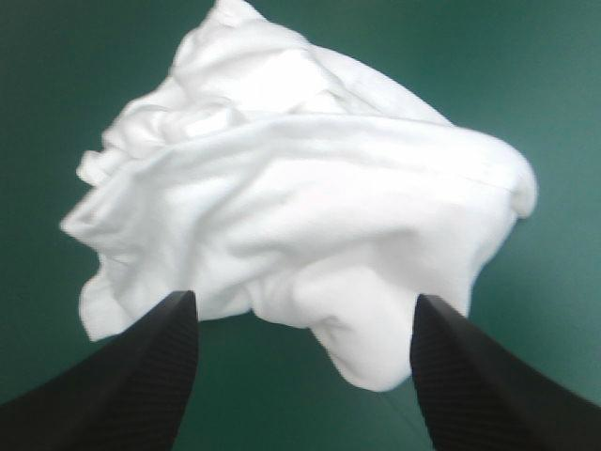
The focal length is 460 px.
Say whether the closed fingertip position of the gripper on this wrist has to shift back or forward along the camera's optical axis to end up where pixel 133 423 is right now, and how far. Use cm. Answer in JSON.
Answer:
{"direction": "back", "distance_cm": 4.1}

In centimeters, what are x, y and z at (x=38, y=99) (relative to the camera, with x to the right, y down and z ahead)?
(-20.4, -8.2, 36.6)

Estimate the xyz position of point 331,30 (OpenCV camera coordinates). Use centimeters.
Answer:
(1.9, -10.2, 27.5)

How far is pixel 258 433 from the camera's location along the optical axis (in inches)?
9.96

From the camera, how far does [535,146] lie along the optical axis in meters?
0.22

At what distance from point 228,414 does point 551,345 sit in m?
0.17

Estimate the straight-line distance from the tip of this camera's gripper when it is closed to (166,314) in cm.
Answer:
3.7

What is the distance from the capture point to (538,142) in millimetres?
223

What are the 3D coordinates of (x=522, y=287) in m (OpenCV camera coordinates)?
(0.103, 0.039, 0.217)

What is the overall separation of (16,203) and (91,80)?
0.11m

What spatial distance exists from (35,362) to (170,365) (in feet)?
0.95

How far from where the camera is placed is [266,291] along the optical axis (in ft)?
0.78

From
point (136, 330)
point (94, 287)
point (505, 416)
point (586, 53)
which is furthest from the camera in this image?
point (94, 287)

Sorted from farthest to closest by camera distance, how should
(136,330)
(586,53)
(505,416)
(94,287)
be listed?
(94,287) → (586,53) → (136,330) → (505,416)

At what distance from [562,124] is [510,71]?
0.04m

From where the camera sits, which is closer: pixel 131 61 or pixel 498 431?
pixel 498 431

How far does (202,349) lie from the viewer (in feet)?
0.90

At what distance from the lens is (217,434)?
26.1 centimetres

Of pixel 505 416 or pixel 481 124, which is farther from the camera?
pixel 481 124

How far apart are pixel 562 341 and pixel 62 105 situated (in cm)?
35.7

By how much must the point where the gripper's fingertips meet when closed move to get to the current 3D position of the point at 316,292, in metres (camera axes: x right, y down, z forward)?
(0.007, 0.010, 0.099)

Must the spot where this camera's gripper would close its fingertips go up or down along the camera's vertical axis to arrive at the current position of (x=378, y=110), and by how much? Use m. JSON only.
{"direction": "up", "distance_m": 0.083}

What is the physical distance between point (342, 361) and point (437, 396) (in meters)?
0.14

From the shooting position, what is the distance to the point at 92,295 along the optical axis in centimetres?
28.8

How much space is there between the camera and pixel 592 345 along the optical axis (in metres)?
0.20

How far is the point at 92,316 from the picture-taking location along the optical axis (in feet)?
0.94

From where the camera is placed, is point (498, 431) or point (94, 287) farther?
point (94, 287)
